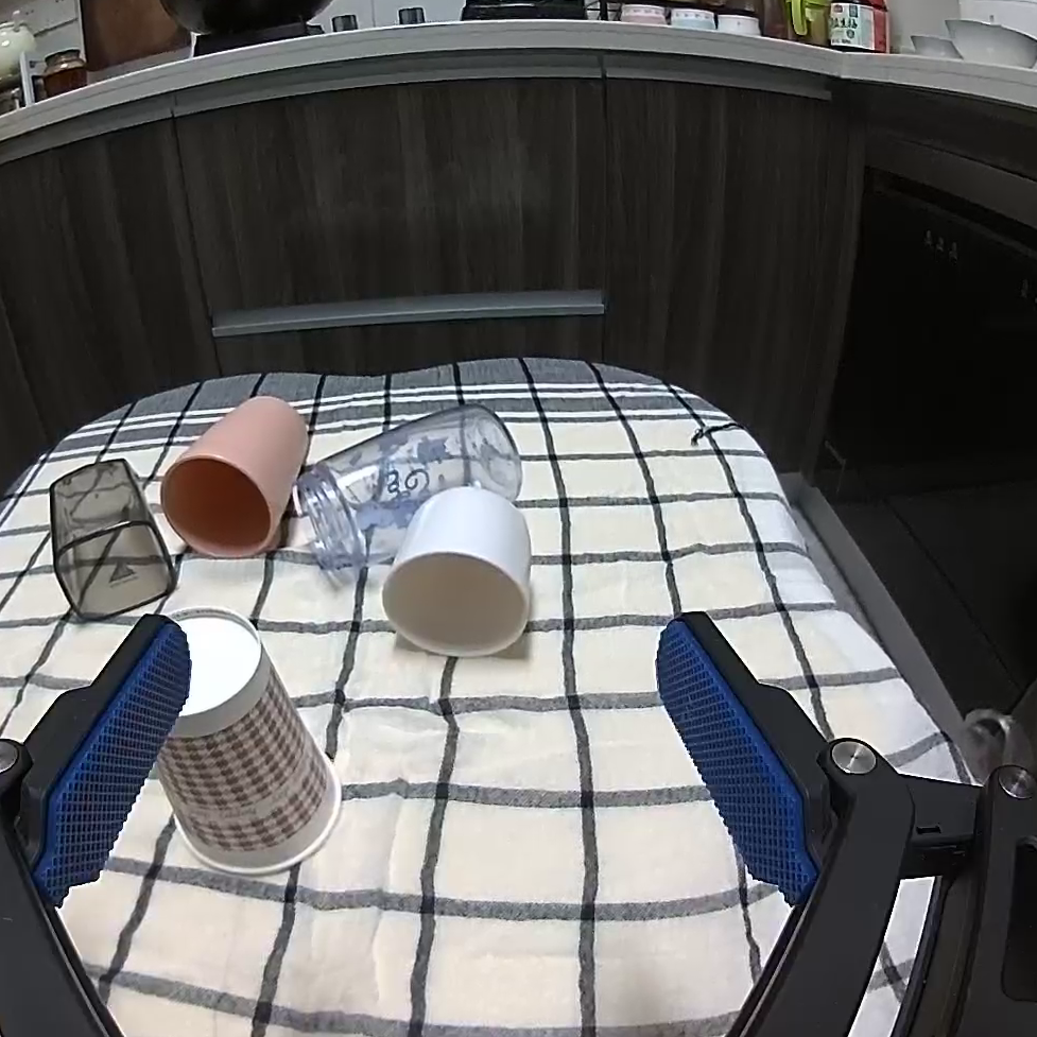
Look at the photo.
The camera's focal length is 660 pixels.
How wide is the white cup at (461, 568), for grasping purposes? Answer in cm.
approximately 6.4 centimetres

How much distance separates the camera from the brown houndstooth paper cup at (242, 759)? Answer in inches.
approximately 7.6 inches

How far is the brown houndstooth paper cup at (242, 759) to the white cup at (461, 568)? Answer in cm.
approximately 13.1 centimetres

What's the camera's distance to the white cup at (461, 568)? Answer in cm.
approximately 28.7 centimetres

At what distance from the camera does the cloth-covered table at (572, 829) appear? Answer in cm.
approximately 22.5 centimetres

